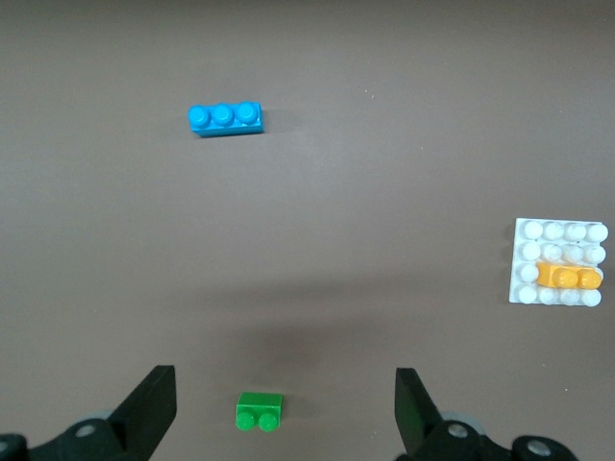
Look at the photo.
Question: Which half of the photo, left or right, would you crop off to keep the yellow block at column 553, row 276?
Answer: left

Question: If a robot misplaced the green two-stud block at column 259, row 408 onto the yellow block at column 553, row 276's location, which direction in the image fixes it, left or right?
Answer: left

